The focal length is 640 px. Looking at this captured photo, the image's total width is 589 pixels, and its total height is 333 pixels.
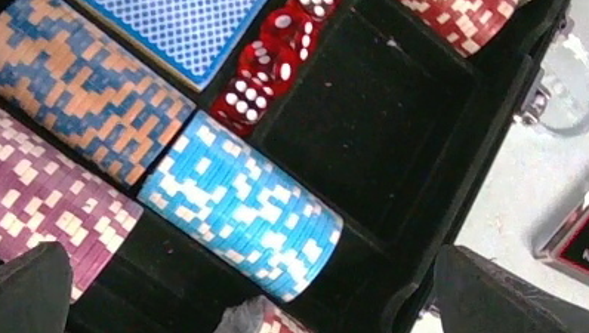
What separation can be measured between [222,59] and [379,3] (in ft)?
0.282

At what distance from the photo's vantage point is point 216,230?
8.64 inches

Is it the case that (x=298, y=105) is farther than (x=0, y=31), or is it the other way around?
(x=298, y=105)

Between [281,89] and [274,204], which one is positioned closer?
[274,204]

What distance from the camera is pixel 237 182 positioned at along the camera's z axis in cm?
21.7

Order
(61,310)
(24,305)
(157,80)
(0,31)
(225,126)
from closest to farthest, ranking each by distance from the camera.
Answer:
(24,305) → (61,310) → (0,31) → (157,80) → (225,126)

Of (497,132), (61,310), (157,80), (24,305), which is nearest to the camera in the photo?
(24,305)

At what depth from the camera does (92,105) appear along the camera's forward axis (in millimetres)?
205

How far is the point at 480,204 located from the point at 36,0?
0.742 ft

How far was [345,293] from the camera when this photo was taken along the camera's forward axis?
26.1cm

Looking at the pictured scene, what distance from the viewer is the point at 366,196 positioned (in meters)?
0.284

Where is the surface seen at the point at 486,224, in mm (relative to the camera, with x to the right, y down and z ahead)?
(95, 29, 323)

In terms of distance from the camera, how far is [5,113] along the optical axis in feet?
0.665

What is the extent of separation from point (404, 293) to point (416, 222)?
0.034 meters

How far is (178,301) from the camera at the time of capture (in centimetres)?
23.9

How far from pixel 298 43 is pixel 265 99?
0.031 metres

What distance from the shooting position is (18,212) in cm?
18.7

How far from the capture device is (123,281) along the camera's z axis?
23.3cm

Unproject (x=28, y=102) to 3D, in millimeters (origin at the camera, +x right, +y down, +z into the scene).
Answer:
(-88, -21, 206)

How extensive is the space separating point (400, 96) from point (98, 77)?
0.150m

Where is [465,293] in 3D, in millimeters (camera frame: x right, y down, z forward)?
(34, 26, 129)
